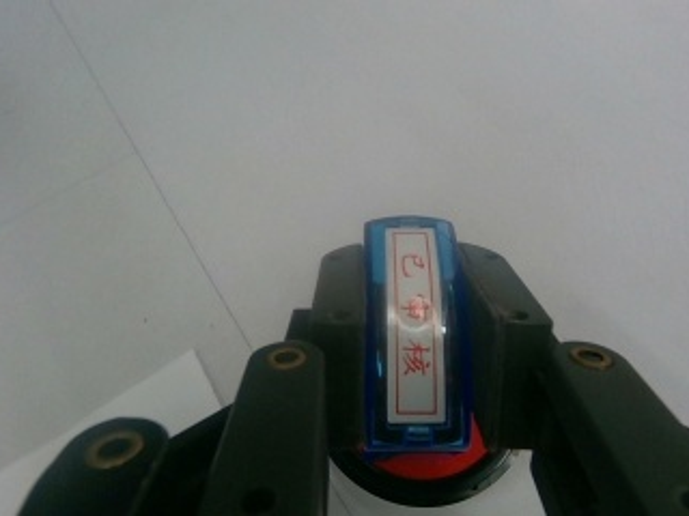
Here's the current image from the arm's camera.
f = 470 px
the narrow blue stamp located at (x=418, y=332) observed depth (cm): 8.4
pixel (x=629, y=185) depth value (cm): 18.0
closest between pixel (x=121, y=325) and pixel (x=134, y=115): pixel (x=121, y=325)
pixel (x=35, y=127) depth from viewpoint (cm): 22.5
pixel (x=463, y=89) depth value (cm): 20.9
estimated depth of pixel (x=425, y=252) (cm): 8.8
